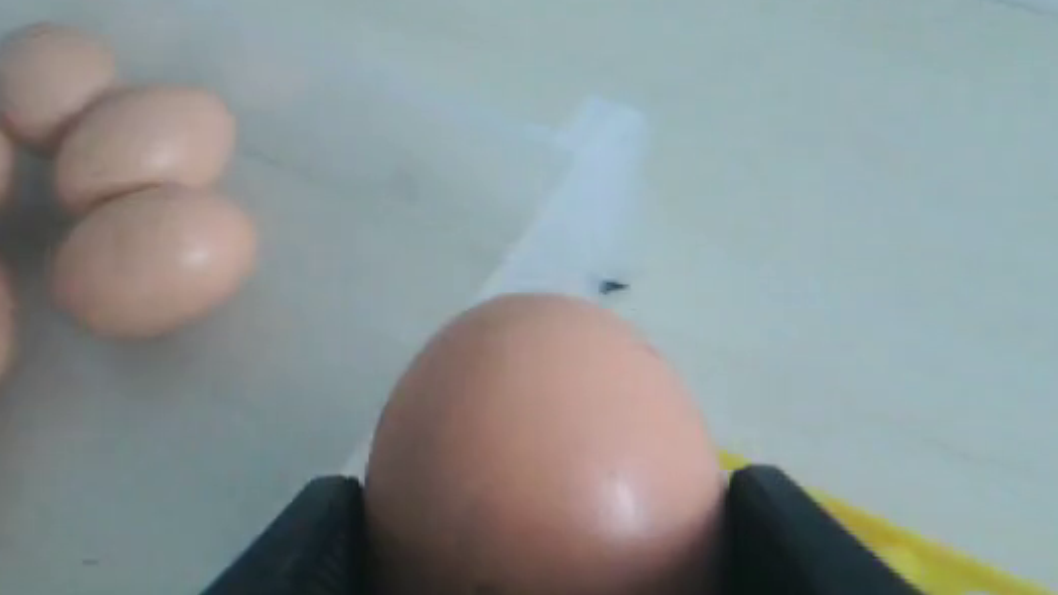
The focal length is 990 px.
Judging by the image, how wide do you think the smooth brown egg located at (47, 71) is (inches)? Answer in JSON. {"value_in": 1.6}
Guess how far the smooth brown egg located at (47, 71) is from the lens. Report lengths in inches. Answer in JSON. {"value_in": 12.7}
